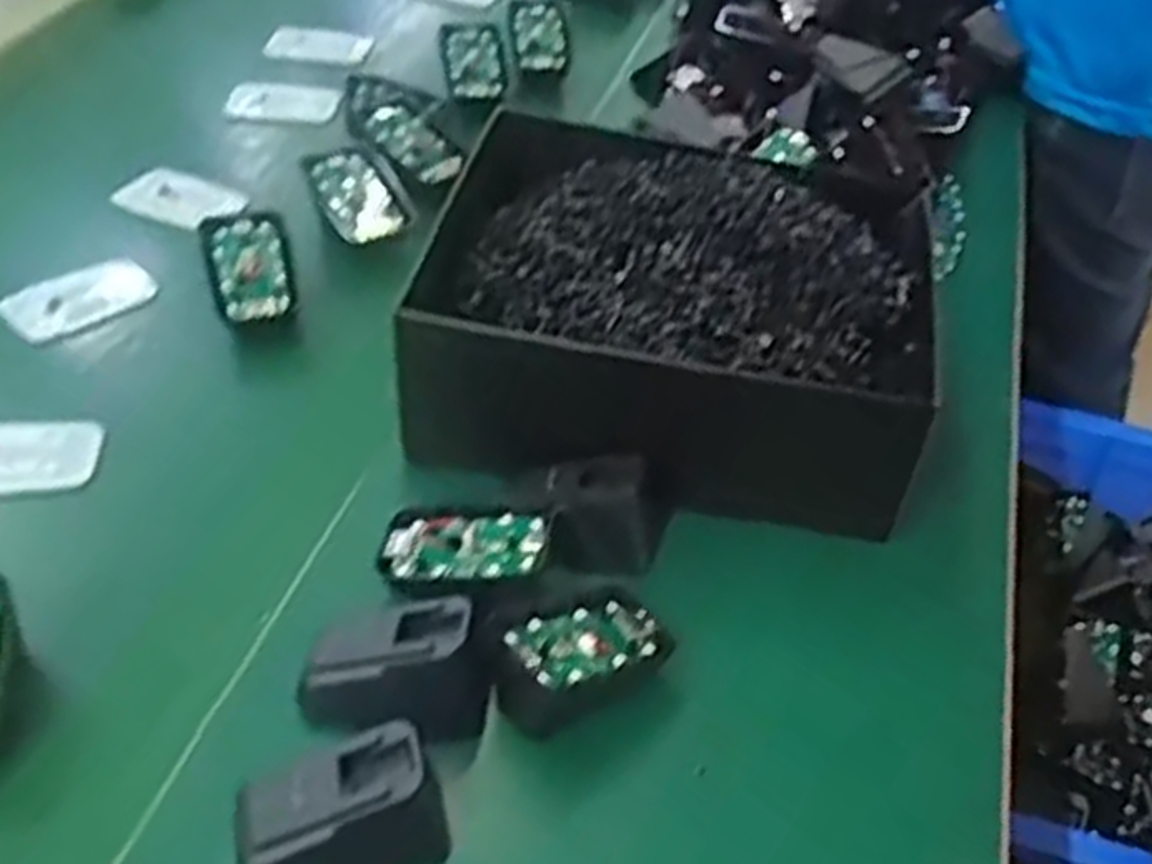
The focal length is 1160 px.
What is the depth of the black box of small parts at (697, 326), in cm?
56.5
